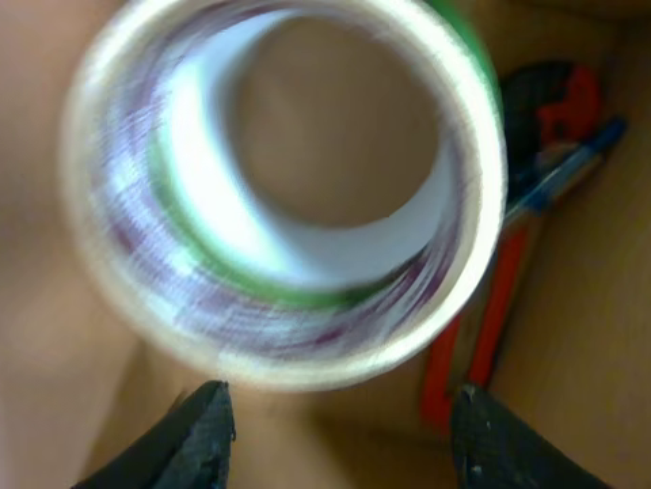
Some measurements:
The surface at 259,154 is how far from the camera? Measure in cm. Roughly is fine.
Roughly 17 centimetres.

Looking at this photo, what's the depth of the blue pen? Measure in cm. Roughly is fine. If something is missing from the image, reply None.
14 centimetres from the camera.

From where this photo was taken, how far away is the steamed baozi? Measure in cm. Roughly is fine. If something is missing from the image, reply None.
None

